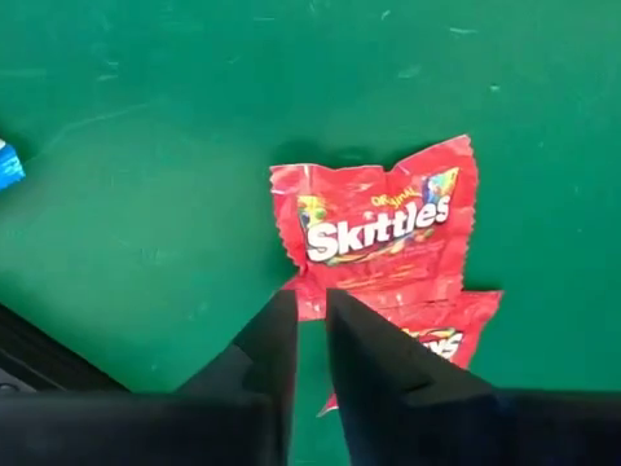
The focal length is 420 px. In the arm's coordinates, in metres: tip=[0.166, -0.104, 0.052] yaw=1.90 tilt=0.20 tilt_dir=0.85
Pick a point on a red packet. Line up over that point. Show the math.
Red packet: at (373, 224)
Spot straight below the gripper: (293, 229)
Error right in the picture ~ 0.028 m
Error up in the picture ~ 0.001 m
Picture right, in the arm's axes = (cos(yaw), sin(yaw)) = (cos(1.90), sin(1.90)) = (-0.323, 0.946)
Picture up, in the arm's axes = (-sin(yaw), cos(yaw)) = (-0.946, -0.323)
Move = error right * picture right + error up * picture up = 0.028 * (-0.323, 0.946) + 0.001 * (-0.946, -0.323) = (-0.010, 0.026) m
Target = tip + move = (0.166, -0.104) + (-0.010, 0.026) = (0.156, -0.078) m
Length of the move = sqrt((-0.010)**2 + 0.026**2) = 0.028 m
Lined up before the move (within 0.02 m)? 0.028 >= 0.02, so no
